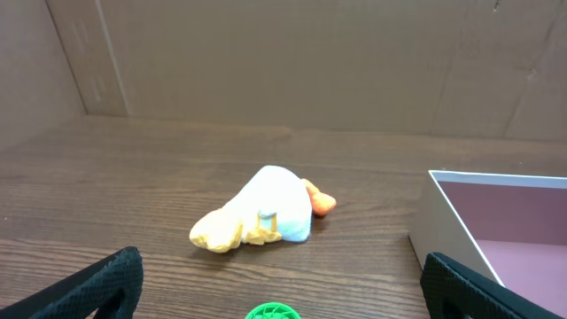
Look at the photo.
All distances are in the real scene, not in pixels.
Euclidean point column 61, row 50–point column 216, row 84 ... 33.0 cm
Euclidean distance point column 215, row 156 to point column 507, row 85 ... 55.2 cm
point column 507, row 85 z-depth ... 53.0 cm
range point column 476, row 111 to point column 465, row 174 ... 34.4 cm
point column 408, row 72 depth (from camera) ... 53.7 cm
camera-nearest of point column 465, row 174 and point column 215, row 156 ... point column 465, row 174
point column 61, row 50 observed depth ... 58.9 cm
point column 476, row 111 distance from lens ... 55.9 cm
